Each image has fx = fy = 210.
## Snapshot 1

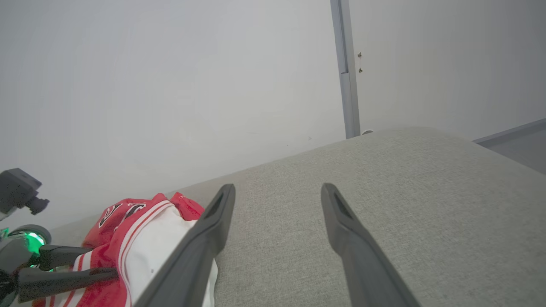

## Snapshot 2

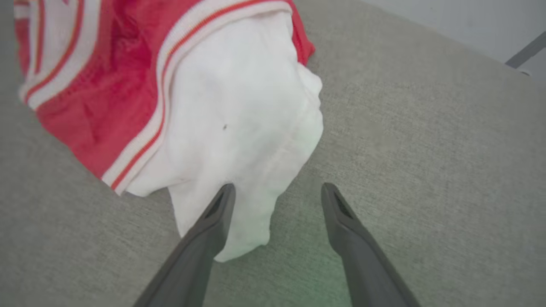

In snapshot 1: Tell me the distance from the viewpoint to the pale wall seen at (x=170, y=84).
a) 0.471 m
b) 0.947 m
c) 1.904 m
a) 0.471 m

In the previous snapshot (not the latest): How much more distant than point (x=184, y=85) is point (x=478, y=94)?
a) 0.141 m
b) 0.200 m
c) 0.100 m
a) 0.141 m

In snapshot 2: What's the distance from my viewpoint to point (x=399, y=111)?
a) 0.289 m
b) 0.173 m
b) 0.173 m

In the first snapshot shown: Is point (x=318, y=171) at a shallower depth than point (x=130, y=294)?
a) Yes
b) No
b) No

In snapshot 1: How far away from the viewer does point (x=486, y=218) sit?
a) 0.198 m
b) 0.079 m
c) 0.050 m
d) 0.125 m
a) 0.198 m

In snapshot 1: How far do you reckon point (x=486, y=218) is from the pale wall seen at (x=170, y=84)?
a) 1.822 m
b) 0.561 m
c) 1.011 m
b) 0.561 m

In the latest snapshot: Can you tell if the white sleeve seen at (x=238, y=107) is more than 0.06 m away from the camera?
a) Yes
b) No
a) Yes

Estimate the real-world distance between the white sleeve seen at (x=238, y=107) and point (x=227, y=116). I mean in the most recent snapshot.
0.007 m

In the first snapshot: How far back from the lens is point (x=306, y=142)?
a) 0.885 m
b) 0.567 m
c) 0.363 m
b) 0.567 m

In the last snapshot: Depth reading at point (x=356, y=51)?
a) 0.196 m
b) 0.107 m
a) 0.196 m

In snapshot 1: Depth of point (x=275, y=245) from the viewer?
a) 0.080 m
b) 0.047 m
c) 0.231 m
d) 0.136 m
c) 0.231 m

